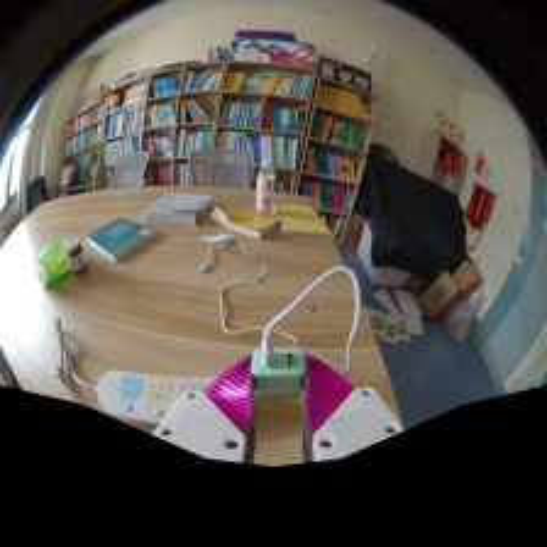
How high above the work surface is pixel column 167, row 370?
About 0.0 inches
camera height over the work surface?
About 12.6 inches
